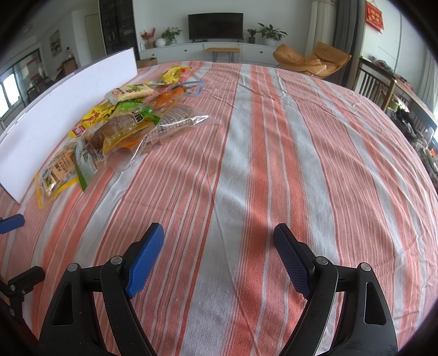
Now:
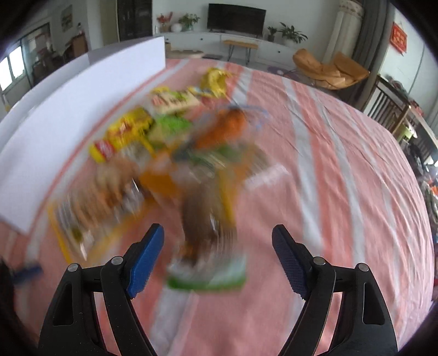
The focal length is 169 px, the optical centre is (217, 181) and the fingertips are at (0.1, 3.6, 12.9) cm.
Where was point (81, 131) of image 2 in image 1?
[65, 126]
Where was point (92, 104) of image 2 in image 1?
[74, 106]
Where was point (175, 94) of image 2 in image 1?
[132, 86]
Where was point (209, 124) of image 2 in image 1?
[151, 99]
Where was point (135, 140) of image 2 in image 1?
[100, 121]
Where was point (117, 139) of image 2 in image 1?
[88, 123]
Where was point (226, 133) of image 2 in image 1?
[159, 100]
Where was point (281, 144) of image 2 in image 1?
[217, 105]
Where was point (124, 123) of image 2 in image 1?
[94, 113]
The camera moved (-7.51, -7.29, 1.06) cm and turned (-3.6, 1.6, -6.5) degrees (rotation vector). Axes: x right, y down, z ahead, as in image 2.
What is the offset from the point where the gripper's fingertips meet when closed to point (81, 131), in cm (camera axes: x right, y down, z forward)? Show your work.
In image 1: (65, 126)
Lens distortion: too large to triangulate
Depth ~ 18.9 cm
Right of the camera ~ -20.9 cm
Down from the camera ~ -7.7 cm
Offset = (right, down, depth) - fingertips = (-20.9, -7.7, 18.9) - (0.1, 3.6, 12.9) = (-21.0, -11.3, 6.0) cm
Would closing now pinch that exact spot? no
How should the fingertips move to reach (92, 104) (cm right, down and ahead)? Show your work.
In image 1: (74, 106)
Lens distortion: too large to triangulate
Depth ~ 19.3 cm
Right of the camera ~ -19.7 cm
Down from the camera ~ -12.2 cm
Offset = (right, down, depth) - fingertips = (-19.7, -12.2, 19.3) - (0.1, 3.6, 12.9) = (-19.8, -15.8, 6.4) cm
Would closing now pinch that exact spot? no
